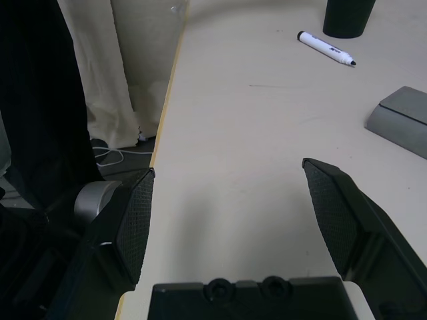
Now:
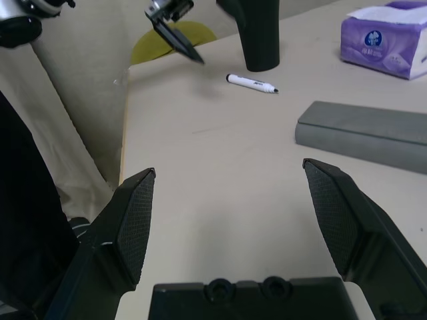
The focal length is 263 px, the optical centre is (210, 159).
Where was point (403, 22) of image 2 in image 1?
out of view
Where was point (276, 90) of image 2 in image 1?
[353, 63]
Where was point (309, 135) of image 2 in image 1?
[388, 123]
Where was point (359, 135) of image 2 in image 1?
out of view
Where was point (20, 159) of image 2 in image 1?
[60, 65]
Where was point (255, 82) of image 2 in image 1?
[331, 47]
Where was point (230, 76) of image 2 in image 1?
[303, 34]
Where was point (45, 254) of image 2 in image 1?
[65, 164]
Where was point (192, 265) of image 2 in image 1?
[228, 222]
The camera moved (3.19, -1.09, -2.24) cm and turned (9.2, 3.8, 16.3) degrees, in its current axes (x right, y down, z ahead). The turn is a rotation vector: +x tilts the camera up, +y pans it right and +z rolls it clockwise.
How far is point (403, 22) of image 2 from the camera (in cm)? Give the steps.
In image 1: out of view, so can't triangulate
Depth ~ 32.0 cm
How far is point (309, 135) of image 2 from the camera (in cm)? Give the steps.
In image 1: (388, 123)
Lens distortion: small
Without the rotation = (388, 123) rotated by (-9.2, -3.8, -16.3) degrees = (350, 122)
Parallax in x = 350 - 309 = 41 px
Pixels from centre = 350 - 210 = 140 px
Depth = (focal length * move right - pixels from centre * move ahead) / parallax = (263 * 3.19 - 140 * (-2.24)) / 41 = (838.97 - (-313.6)) / 41 = 1152.57 / 41 = 28.1 cm
